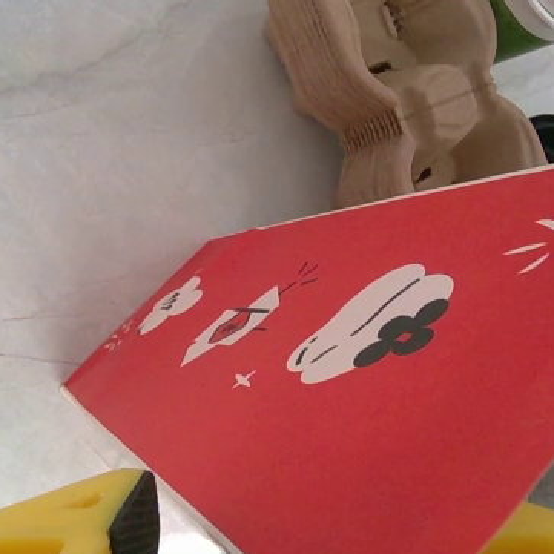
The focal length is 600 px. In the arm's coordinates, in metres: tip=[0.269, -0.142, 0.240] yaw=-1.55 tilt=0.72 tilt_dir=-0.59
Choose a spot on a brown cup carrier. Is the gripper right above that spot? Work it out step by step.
Brown cup carrier: at (379, 28)
Going straight down, the gripper lands at: (264, 500)
Error right in the picture ≈ 0.159 m
Error up in the picture ≈ 0.198 m
Picture right, in the arm's axes = (cos(yaw), sin(yaw)) = (cos(-1.55), sin(-1.55)) = (0.021, -1.000)
Picture up, in the arm's axes = (-sin(yaw), cos(yaw)) = (1.000, 0.021)
Move = error right * picture right + error up * picture up = 0.159 * (0.021, -1.000) + 0.198 * (1.000, 0.021) = (0.201, -0.155) m
Target = tip + move = (0.269, -0.142) + (0.201, -0.155) = (0.470, -0.297) m
Length of the move = sqrt(0.201^2 + (-0.155)^2) = 0.254 m
Lined up (within 0.02 m)? 0.254 >= 0.02, so no
